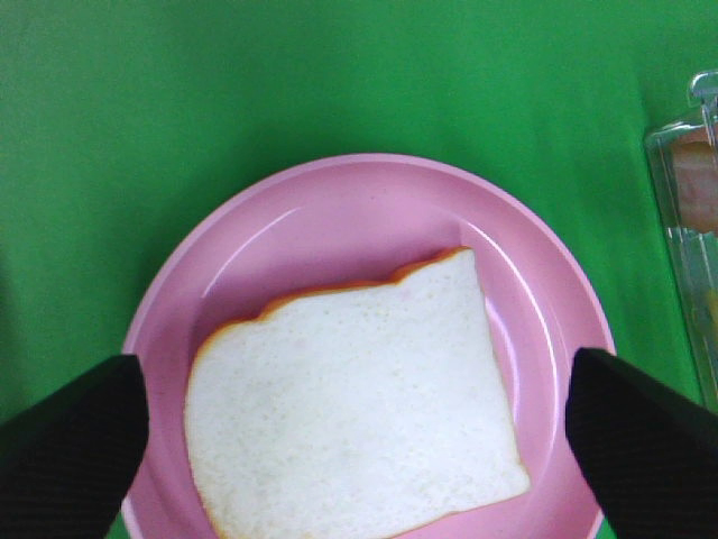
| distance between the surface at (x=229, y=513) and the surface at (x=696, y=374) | 24.4 centimeters |
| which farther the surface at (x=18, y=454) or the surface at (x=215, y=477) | The surface at (x=215, y=477) |
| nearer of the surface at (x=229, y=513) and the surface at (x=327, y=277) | The surface at (x=229, y=513) |
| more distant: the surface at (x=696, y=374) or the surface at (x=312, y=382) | The surface at (x=696, y=374) |
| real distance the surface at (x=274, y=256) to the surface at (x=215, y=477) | 8.7 centimeters |
